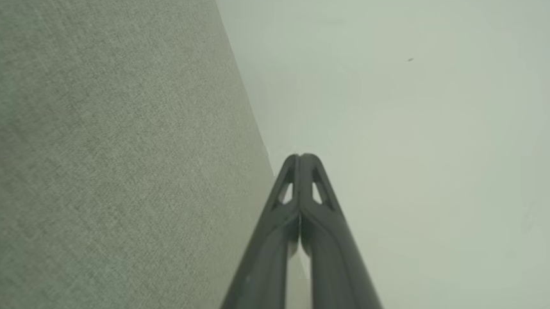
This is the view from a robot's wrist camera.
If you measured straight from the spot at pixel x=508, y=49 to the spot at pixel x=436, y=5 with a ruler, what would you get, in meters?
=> Somewhere around 0.133 meters.
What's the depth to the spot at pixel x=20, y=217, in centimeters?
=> Approximately 12.7 centimeters.
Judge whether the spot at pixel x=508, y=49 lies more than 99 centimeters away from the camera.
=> Nope.
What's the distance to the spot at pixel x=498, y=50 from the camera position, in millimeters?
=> I'd estimate 442 millimeters.
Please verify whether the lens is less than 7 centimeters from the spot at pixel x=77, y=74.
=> Nope.
